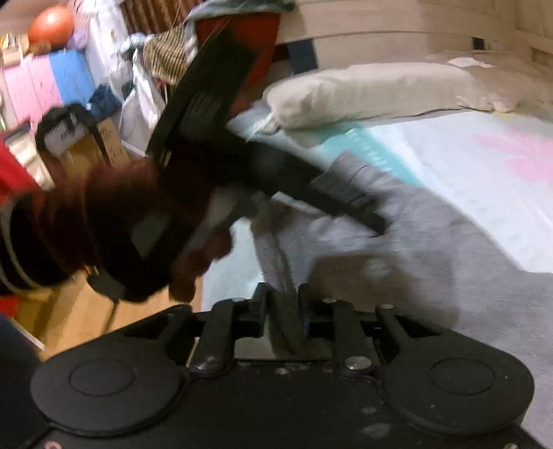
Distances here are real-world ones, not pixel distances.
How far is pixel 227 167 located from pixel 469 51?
1.148 meters

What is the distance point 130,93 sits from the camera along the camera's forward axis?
203.2cm

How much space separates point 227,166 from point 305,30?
0.748m

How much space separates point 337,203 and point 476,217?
204mm

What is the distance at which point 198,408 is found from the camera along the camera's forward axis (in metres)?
0.041

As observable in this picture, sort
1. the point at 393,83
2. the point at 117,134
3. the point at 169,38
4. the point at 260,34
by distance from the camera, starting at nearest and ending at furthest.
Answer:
the point at 393,83
the point at 260,34
the point at 169,38
the point at 117,134

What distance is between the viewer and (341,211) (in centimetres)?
16.1

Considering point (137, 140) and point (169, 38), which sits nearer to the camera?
point (169, 38)

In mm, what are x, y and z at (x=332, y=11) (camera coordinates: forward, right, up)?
(575, 148, 674)

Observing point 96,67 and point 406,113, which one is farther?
point 96,67

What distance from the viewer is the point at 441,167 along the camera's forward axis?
0.323 metres

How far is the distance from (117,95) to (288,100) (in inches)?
102.17

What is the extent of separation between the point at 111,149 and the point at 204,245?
2.592 metres

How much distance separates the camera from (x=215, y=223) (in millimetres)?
162

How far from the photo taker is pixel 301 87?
1.511 ft

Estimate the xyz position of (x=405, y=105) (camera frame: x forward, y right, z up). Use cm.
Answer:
(47.3, 26.5, 27.1)

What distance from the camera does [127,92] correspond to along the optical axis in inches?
79.44

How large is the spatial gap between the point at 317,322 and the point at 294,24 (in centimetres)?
82.5

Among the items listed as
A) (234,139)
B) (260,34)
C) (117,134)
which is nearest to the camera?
(234,139)

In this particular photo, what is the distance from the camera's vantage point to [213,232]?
165 millimetres

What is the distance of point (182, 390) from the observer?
0.046m

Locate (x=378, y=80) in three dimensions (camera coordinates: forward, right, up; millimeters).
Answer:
(455, 199, 315)
